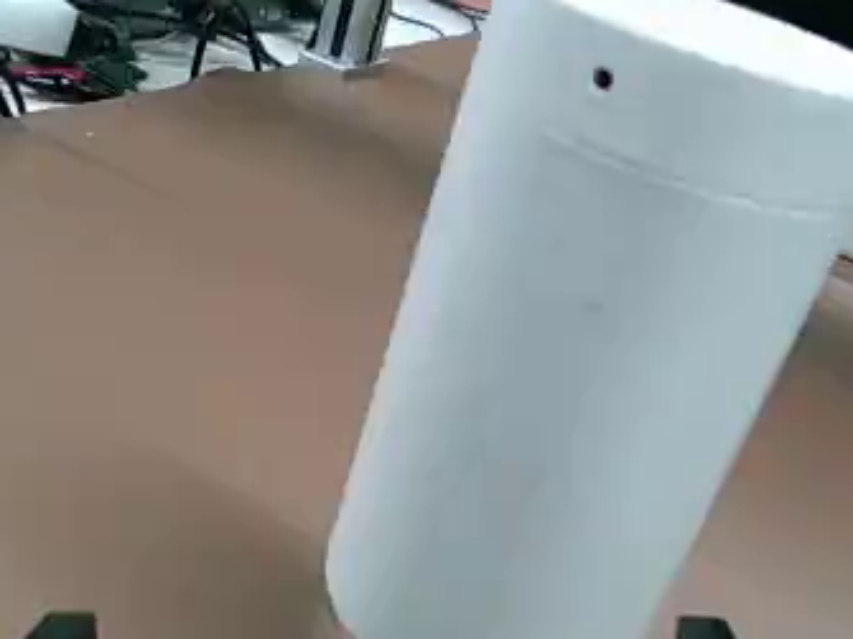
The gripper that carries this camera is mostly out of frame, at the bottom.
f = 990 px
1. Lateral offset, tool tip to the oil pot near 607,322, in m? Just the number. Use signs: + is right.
0.03
